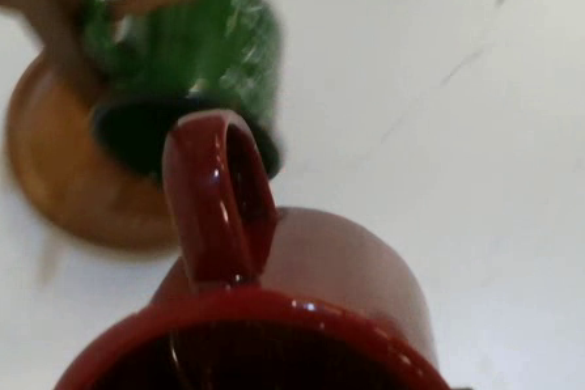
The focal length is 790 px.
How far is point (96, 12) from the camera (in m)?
0.323
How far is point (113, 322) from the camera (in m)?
0.453
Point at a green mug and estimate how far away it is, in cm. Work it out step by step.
Position in the image: (203, 53)
Opposite edges: (110, 81), (278, 81)
Size in the image = 278 − 110 = 168 px
Actual size ≈ 7.1 cm
Depth = focal length × actual size ÷ size in the image = 790 × 7.1 ÷ 168 = 33.4 cm
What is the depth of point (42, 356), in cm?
45.1
